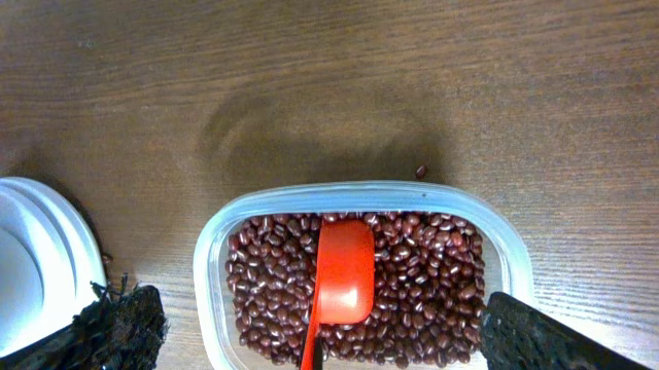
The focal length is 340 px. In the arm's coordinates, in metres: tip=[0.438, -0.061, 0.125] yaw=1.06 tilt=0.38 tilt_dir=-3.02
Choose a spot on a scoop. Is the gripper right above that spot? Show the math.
Scoop: pixel (346, 245)
Where the gripper would land: (361, 236)
Error right in the image ≈ -0.007 m
Error up in the image ≈ -0.003 m
Image right, in the arm's axes = (cos(yaw), sin(yaw)) = (cos(1.06), sin(1.06)) = (0.489, 0.872)
Image up, in the arm's axes = (-sin(yaw), cos(yaw)) = (-0.872, 0.489)
Move = error right · image right + error up · image up = -0.007 · (0.489, 0.872) + (-0.003) · (-0.872, 0.489) = (-0.001, -0.008) m
New position = tip + move = (0.438, -0.061) + (-0.001, -0.008) = (0.437, -0.069) m
Length of the move = √((-0.001)² + (-0.008)²) = 0.008 m
Lined up (within 0.02 m)? 0.008 < 0.02, so yes
